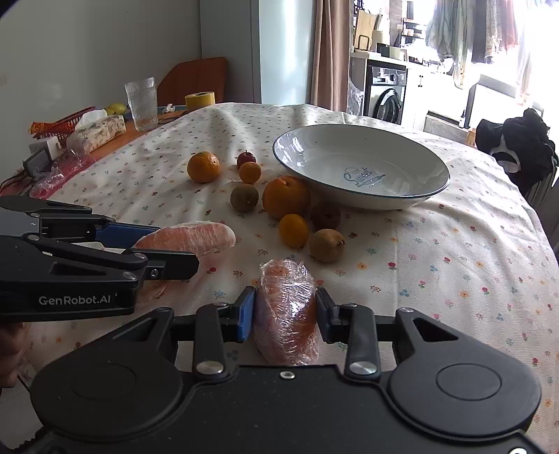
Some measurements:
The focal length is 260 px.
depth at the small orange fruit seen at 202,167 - 28cm
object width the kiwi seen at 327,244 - 3cm
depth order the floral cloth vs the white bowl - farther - the white bowl
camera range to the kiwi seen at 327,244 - 19cm
